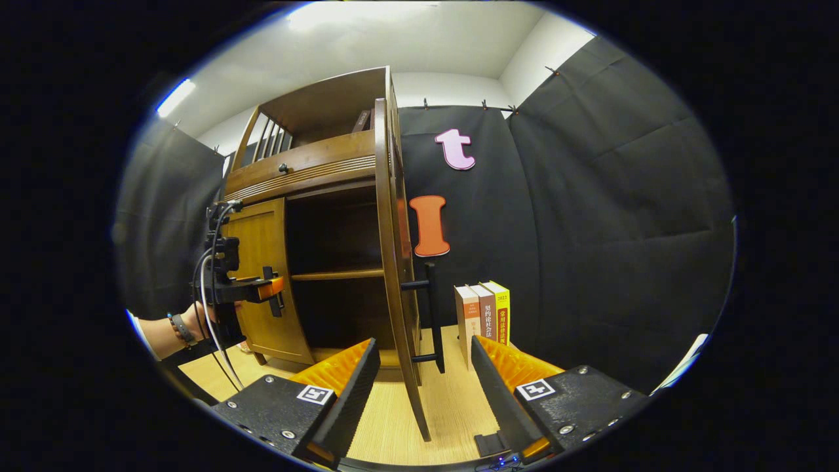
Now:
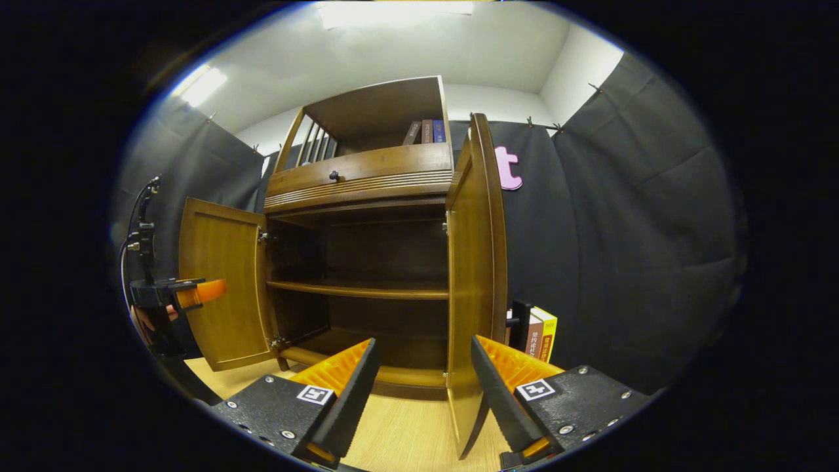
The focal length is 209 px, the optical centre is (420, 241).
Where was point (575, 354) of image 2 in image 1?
[545, 328]
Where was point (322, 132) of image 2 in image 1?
[277, 128]
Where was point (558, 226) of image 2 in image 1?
[513, 203]
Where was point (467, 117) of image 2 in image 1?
[420, 102]
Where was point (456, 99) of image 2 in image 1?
[413, 87]
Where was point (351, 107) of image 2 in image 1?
[303, 101]
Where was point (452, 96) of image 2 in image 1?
[409, 84]
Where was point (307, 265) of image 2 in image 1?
hidden
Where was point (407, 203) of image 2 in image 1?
[349, 187]
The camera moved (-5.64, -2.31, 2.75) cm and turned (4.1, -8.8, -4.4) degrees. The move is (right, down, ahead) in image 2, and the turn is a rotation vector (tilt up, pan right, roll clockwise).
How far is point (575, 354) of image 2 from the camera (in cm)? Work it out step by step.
In image 1: (545, 328)
Lens distortion: too large to triangulate
Estimated depth ≈ 70.3 cm
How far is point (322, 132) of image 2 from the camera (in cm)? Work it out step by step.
In image 1: (277, 128)
Lens distortion: too large to triangulate
Estimated depth ≈ 82.3 cm
